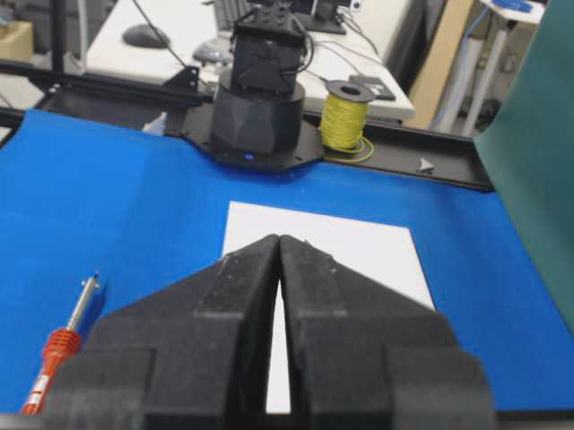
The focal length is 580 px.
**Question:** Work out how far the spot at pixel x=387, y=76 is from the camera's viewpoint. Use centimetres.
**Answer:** 134.0

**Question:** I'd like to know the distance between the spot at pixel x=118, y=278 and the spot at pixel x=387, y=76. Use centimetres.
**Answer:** 95.6

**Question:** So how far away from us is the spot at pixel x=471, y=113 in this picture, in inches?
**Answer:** 96.6

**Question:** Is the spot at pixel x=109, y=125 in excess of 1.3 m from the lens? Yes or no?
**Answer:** No.

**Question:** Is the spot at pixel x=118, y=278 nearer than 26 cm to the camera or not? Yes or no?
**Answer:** No.

